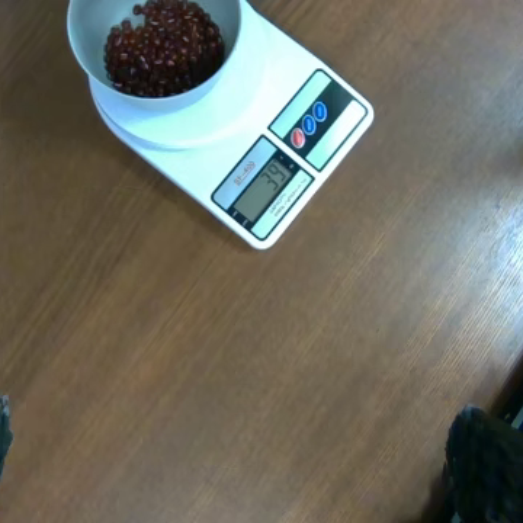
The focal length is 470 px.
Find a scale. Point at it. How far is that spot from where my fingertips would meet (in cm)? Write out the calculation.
Where the fingertips would meet: at (231, 428), depth ~ 9.5 cm
Scale: at (250, 147), depth ~ 37.7 cm
Forward = object depth - fingertip depth = 37.7 - 9.5 = 28.2 cm
Right of the fingertips ~ 1.2 cm
Down from the fingertips ~ -12.5 cm
Straight-line distance = sqrt(forward**2 + right**2 + down**2) = sqrt(28.2**2 + 1.2**2 + (-12.5)**2) = 30.9 cm
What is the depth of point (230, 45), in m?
0.344
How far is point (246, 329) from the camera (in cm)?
38.2
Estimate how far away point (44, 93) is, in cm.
40.7
